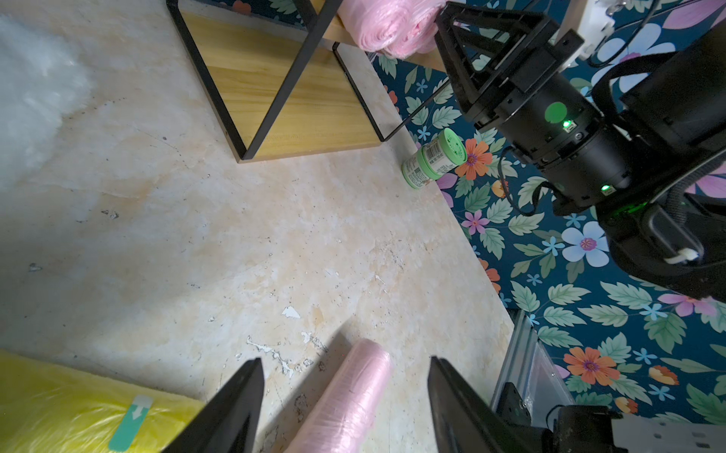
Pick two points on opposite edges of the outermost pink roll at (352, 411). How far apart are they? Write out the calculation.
Real size ≈ 5.2 cm
Edge pixels: (323, 393), (372, 424)
Size in pixels = √((372 − 323)² + (424 − 393)²) = 58 px
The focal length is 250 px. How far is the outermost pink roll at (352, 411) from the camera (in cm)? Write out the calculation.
Depth = focal length × real size / size in pixels = 250 × 5.2 / 58 = 22.4 cm
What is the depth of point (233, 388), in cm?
7.8
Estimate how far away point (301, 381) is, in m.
0.255
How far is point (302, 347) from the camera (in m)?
0.267
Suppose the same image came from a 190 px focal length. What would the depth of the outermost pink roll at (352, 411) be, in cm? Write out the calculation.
Depth = focal length × real size / size in pixels = 190 × 5.2 / 58 = 17.0 cm
